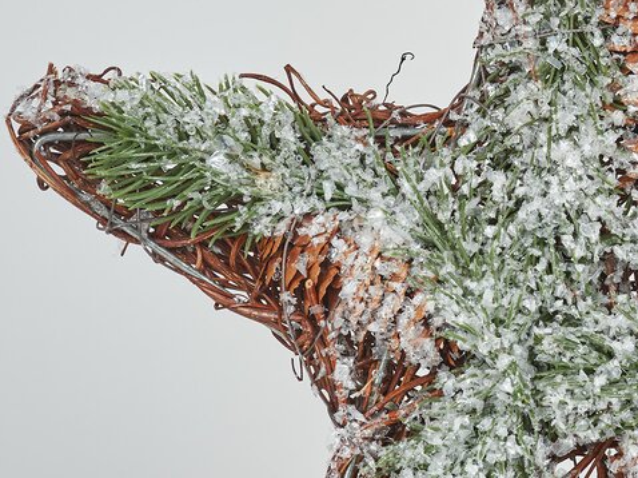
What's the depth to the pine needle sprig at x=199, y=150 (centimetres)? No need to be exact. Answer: 65 centimetres
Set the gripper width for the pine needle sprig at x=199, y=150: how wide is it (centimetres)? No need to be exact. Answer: 5 centimetres
